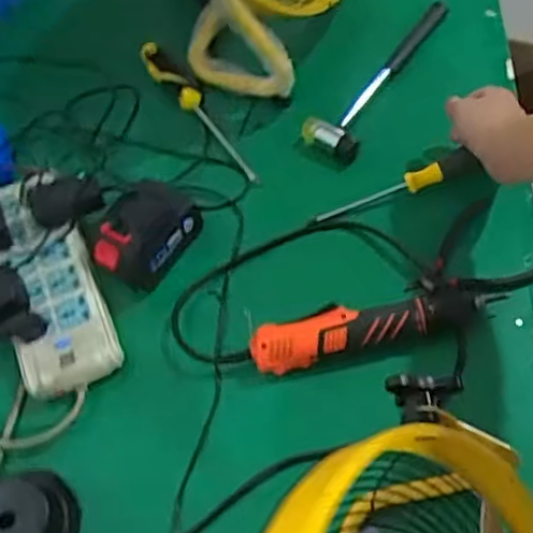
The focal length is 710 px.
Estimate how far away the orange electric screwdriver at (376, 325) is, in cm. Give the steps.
Edge pixels: (251, 358), (500, 294)
Actual size across the view ≈ 26.7 cm
Apparent size = √((500 - 251)² + (358 - 294)²) = 257 px
Distance = focal length · actual size / apparent size = 710 · 26.7 / 257 = 73.8 cm
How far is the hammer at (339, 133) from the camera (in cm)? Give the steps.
Edge pixels: (440, 1), (334, 162)
Actual size across the view ≈ 23.7 cm
Apparent size = √((440 - 334)² + (162 - 1)²) = 193 px
Distance = focal length · actual size / apparent size = 710 · 23.7 / 193 = 87.2 cm
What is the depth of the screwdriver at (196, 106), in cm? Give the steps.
Edge pixels: (140, 50), (257, 176)
Actual size across the view ≈ 21.2 cm
Apparent size = √((257 - 140)² + (176 - 50)²) = 172 px
Distance = focal length · actual size / apparent size = 710 · 21.2 / 172 = 87.5 cm
